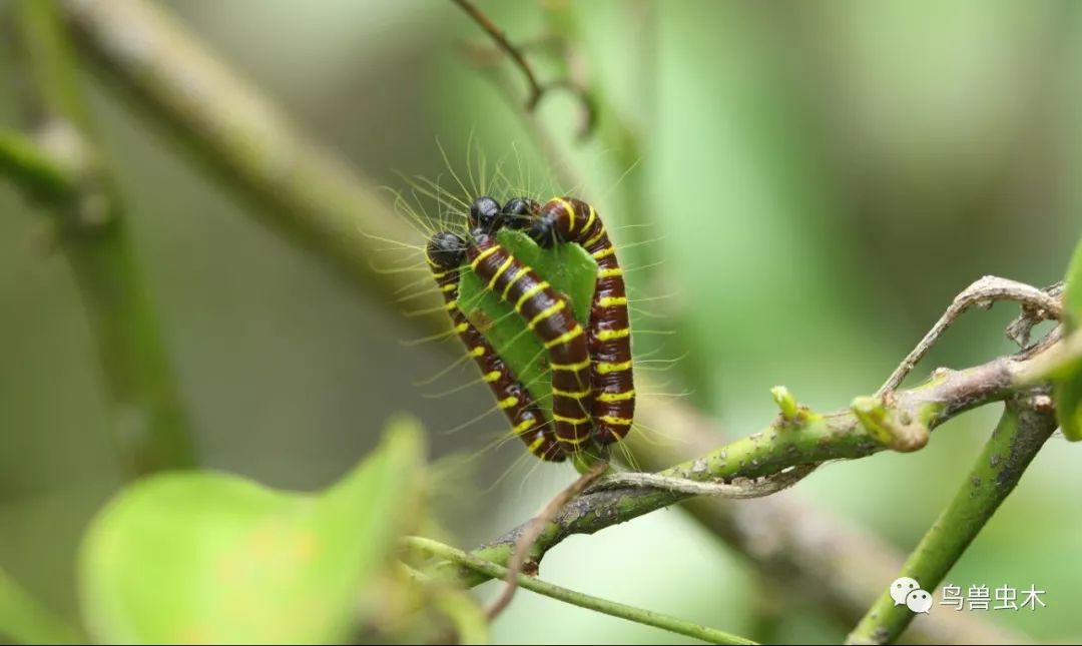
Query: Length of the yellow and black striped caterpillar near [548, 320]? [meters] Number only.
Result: 0.024
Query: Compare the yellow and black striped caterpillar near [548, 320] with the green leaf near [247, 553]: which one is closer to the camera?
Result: green leaf
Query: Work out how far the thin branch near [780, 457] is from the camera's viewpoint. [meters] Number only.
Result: 0.128
